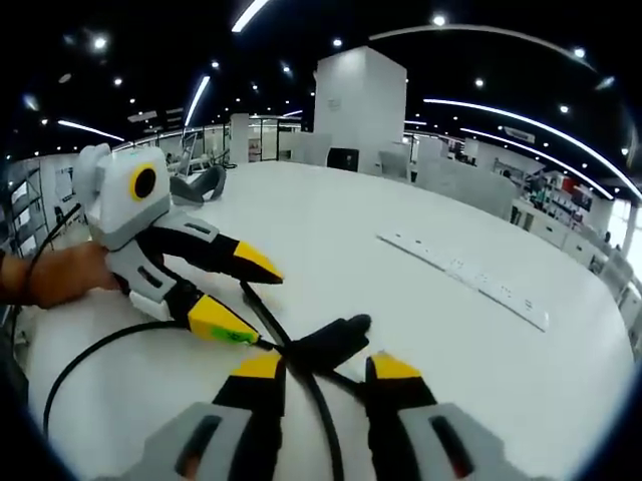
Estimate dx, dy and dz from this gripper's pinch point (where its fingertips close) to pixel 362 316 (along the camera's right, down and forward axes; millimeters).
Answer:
(21, -6, 37)

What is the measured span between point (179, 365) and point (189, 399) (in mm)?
31

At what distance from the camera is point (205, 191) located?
0.493 m

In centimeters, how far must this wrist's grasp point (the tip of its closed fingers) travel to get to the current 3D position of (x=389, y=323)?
6.2

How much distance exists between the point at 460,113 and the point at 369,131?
3878mm

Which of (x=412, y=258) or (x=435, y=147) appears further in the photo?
(x=435, y=147)

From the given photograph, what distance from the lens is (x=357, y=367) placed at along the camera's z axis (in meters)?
0.131

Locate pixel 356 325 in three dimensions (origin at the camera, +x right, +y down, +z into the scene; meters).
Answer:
(0.026, 0.054, 0.158)

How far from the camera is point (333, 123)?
2.658 metres

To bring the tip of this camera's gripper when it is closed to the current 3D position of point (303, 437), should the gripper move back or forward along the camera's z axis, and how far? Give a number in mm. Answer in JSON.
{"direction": "back", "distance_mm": 43}

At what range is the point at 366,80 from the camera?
6.624 feet

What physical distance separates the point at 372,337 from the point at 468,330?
0.318 ft

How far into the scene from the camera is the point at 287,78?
3346 millimetres

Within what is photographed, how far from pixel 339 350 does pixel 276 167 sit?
1.209 m

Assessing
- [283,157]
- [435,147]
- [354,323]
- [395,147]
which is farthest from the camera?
[283,157]

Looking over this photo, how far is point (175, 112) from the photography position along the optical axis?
12.500 feet

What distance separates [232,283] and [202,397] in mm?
128

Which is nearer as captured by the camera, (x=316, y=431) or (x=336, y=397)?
(x=316, y=431)

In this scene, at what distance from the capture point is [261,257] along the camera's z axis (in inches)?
6.94

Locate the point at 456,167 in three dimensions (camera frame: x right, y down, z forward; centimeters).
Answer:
(60.7, -39.8, 75.8)

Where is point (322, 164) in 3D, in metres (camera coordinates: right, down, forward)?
(-0.002, -0.630, 1.373)

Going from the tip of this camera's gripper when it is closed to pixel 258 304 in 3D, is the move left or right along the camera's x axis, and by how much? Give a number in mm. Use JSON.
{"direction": "left", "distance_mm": 65}

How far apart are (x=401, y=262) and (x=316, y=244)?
118mm

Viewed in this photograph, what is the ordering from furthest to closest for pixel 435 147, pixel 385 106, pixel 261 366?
pixel 385 106
pixel 435 147
pixel 261 366

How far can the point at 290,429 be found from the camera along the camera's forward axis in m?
0.089

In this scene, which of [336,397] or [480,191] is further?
[480,191]

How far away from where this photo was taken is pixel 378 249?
289mm
